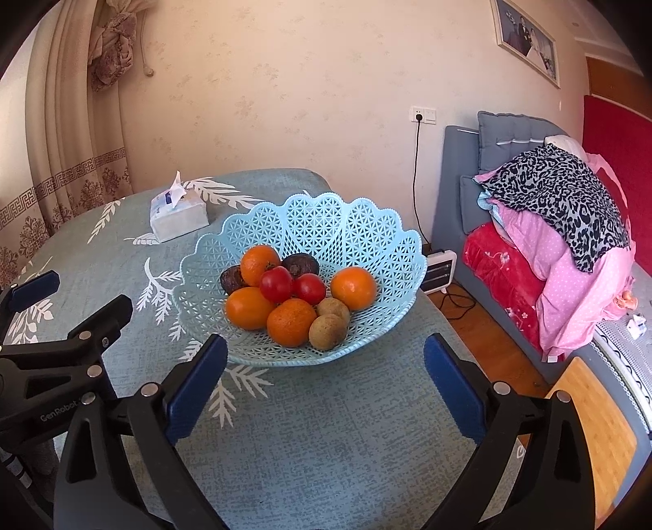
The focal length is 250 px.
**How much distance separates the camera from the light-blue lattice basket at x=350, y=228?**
Roughly 27.4 centimetres from the viewpoint.

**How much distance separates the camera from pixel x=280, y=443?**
Roughly 13.1 centimetres from the viewpoint.

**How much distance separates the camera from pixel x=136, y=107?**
Roughly 74.6 centimetres from the viewpoint.

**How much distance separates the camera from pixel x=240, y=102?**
Roughly 90.6 centimetres from the viewpoint.

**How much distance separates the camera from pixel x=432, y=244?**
Roughly 156.4 centimetres from the viewpoint.

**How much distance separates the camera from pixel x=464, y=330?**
Roughly 108.3 centimetres from the viewpoint.

